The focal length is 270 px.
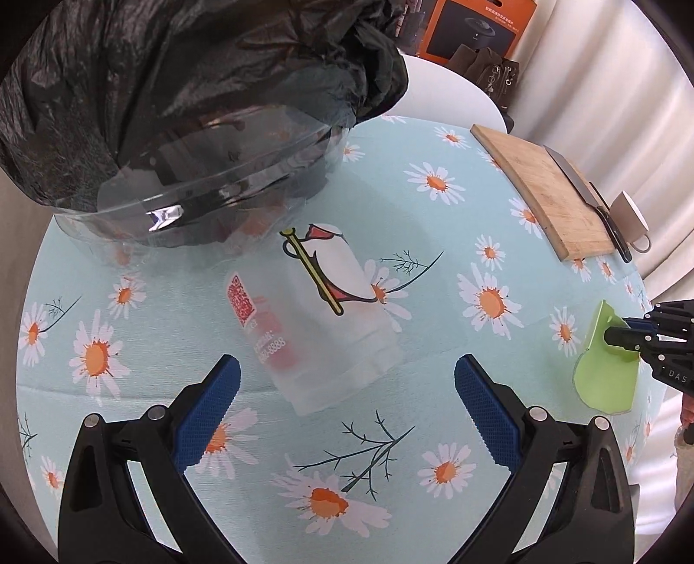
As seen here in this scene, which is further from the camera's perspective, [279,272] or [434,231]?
[434,231]

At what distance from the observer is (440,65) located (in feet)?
2.44

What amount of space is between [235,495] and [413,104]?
52.1 cm

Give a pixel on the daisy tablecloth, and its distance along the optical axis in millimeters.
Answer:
(434, 243), 213 millimeters

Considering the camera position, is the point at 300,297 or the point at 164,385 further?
the point at 164,385

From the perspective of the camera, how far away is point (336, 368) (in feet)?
0.32

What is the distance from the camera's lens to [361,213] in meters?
0.21

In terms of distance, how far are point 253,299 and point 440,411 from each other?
131 mm

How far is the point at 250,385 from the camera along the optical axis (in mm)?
139

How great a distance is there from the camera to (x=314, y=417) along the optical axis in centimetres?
13.7

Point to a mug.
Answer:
(629, 217)

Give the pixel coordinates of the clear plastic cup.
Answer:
[321,321]

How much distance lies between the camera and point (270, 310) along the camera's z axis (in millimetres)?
101

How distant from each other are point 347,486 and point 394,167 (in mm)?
274

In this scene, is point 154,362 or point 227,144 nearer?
point 227,144

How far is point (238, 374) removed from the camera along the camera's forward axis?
106 millimetres

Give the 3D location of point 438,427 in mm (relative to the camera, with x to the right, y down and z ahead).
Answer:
(58, 92, 143)

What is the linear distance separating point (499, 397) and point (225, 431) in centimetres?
13.7

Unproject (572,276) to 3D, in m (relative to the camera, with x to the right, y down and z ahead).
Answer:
(0.275, -0.007, 0.238)

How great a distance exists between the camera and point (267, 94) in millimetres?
61

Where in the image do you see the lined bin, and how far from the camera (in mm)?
(182,109), 51 mm
